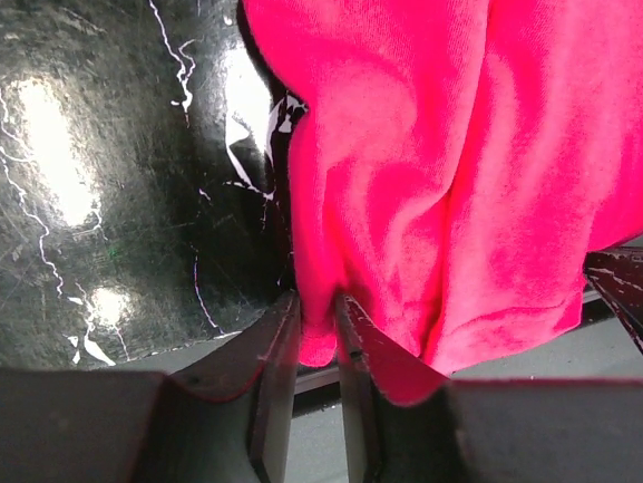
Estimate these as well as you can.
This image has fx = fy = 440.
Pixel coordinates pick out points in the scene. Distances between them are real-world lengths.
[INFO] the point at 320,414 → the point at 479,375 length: 7.5 cm.
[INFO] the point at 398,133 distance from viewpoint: 13.6 cm.
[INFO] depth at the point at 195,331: 14.4 cm.
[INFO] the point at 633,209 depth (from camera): 18.1 cm.
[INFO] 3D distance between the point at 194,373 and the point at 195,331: 6.7 cm.
